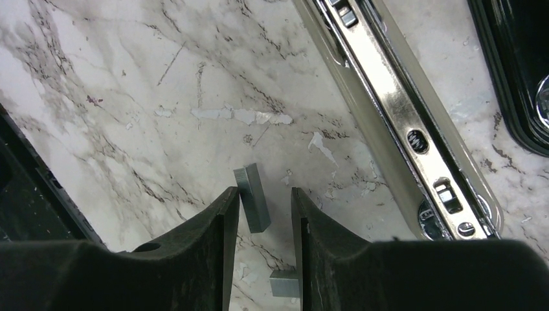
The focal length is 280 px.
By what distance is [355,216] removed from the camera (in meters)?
0.14

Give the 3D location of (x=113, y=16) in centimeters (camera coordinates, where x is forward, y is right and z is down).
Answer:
(17.2, -10.0, -8.7)

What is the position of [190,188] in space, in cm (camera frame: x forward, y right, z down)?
(17.5, -5.3, 1.9)

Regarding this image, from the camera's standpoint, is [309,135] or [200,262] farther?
[309,135]

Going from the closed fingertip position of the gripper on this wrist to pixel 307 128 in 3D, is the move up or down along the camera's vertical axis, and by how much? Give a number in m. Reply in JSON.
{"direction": "up", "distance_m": 0.033}

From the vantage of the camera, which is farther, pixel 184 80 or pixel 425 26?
pixel 184 80

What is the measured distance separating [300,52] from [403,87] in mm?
56

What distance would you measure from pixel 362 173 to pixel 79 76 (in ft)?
0.64

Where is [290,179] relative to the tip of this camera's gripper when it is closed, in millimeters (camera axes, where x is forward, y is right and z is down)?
(4, 13, -7)

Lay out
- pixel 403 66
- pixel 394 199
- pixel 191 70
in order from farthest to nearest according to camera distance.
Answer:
pixel 191 70 > pixel 394 199 > pixel 403 66

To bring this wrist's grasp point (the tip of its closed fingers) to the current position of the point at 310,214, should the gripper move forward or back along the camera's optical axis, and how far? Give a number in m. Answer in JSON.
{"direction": "back", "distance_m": 0.048}

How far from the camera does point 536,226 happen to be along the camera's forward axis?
12.0 cm

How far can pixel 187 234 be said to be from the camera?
83mm

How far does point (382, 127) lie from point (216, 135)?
0.09 metres

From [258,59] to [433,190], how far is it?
0.10m

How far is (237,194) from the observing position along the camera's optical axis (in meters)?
0.13

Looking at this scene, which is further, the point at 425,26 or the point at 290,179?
the point at 290,179

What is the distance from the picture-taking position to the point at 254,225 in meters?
0.15

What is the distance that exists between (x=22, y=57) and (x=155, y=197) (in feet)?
0.48

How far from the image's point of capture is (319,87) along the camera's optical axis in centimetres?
13.9

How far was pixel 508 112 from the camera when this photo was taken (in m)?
0.11

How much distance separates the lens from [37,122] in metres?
0.21

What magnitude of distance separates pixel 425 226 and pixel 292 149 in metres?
0.07

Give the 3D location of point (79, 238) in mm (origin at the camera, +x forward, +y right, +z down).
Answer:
(222, -157, 65)

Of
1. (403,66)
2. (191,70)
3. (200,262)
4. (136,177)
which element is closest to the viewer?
(200,262)

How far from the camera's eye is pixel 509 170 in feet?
0.39

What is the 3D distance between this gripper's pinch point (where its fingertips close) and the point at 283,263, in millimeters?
46
